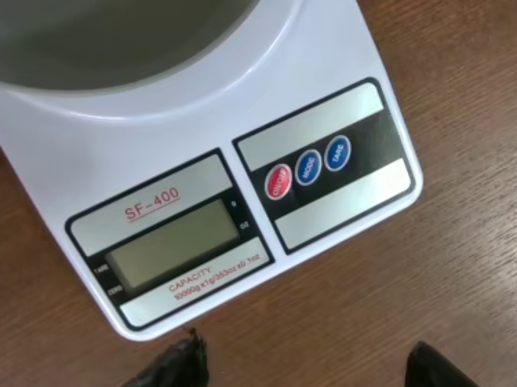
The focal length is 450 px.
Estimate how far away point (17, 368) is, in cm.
19.6
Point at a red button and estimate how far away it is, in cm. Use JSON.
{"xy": [277, 183], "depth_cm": 19.3}
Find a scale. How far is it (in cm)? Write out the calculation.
Location: (204, 172)
Opposite edges: (20, 179), (358, 10)
Span in the image = sqrt((358 - 20)^2 + (179 - 10)^2) = 378 px
Actual span ≈ 15.1 cm
Distance from the camera = focal length * actual span / span in the image = 450 * 15.1 / 378 = 18.0 cm
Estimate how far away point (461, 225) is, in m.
0.232
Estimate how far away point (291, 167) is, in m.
0.193
